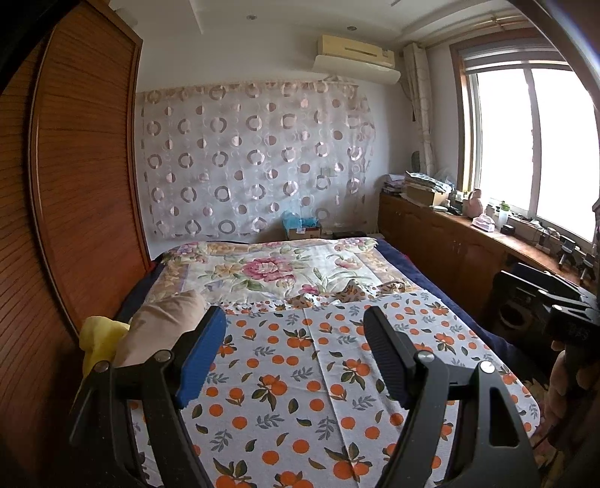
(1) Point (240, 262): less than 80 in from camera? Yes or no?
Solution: Yes.
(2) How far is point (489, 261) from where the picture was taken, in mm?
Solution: 1080 mm.
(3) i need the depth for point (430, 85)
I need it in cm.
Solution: 154.6 cm.
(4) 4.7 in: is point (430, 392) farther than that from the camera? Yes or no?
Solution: No.
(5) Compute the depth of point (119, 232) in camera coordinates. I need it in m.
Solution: 0.868 m.
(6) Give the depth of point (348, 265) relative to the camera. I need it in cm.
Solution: 125.0 cm.
